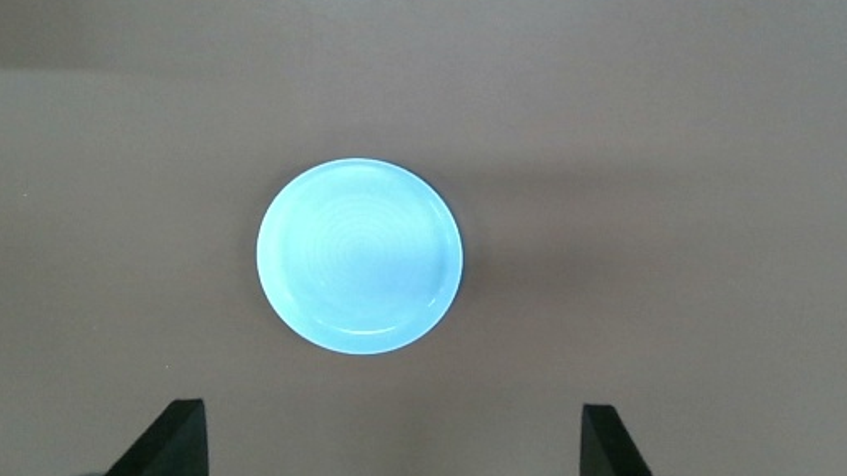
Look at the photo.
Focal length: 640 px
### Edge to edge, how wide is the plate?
19cm

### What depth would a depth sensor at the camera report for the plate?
59cm

